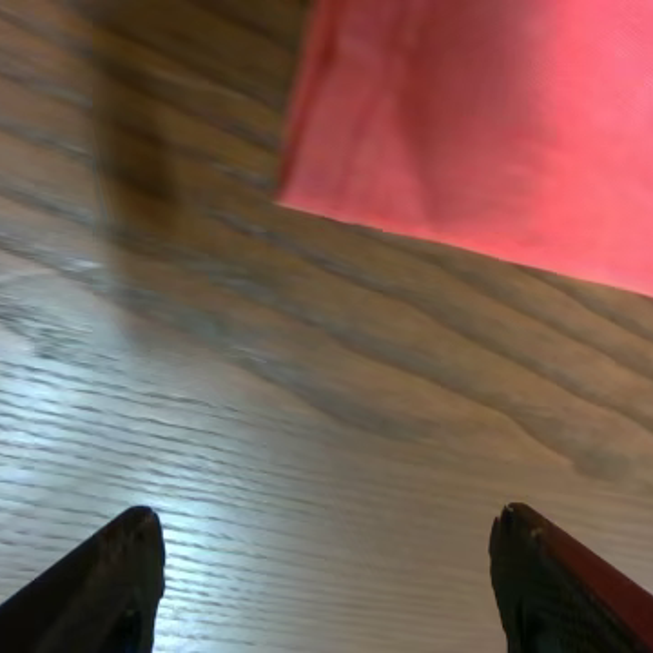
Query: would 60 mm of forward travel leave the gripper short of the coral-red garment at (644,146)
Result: Yes.
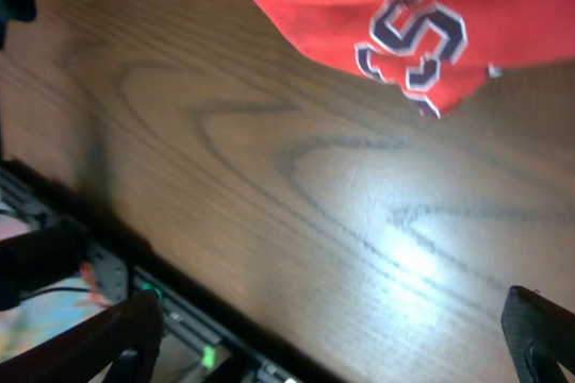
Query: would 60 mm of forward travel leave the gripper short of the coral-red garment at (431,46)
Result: Yes.
